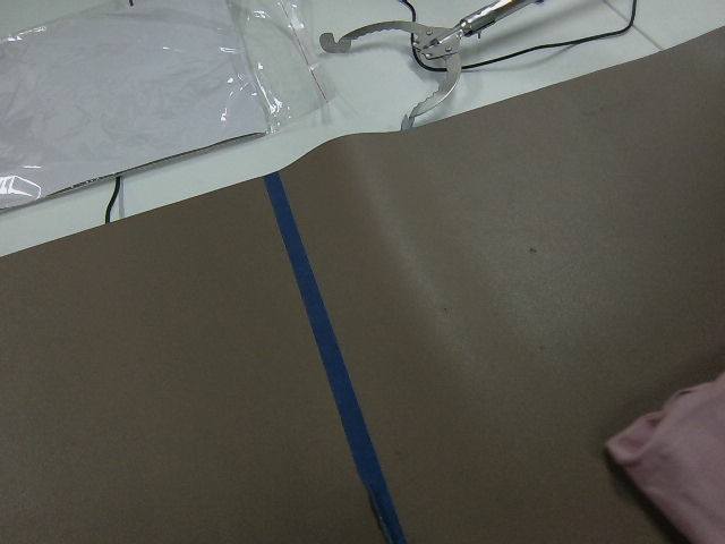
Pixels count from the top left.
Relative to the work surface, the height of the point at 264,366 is 0.000 meters.
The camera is 0.240 meters above the work surface.
